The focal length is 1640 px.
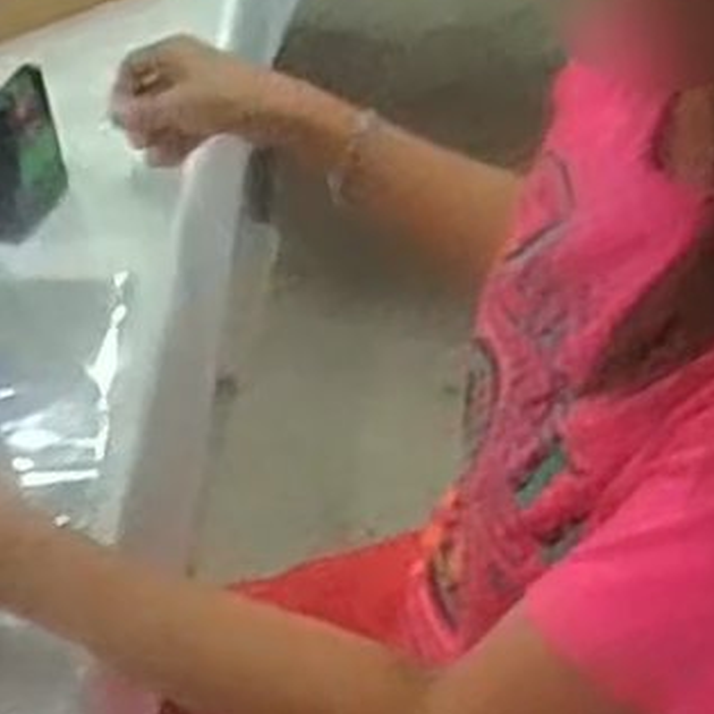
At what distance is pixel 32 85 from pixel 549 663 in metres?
0.56

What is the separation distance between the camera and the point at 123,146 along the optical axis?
104.3cm

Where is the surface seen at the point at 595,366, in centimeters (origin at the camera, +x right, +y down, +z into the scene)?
(9.3, 0.4, 65.1)

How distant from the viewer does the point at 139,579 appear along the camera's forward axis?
2.236ft

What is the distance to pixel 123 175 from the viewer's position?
1.04m

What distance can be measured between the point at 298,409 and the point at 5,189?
1.07 meters

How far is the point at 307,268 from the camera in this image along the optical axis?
1954 millimetres

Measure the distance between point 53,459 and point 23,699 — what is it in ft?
0.46

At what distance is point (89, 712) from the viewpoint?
2.533 feet

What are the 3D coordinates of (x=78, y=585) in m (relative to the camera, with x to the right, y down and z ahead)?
(-0.118, 0.097, 0.687)

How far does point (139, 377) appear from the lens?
94.7 centimetres

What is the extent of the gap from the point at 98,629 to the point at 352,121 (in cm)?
39.6

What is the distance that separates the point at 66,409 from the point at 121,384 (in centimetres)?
4.5

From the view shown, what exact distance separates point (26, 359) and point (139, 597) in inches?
10.63

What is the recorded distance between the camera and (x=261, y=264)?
6.616 feet

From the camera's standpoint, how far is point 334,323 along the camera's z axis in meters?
1.97

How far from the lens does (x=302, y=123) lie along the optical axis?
3.223ft

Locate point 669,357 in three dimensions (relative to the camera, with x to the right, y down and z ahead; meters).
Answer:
(0.108, 0.000, 0.574)
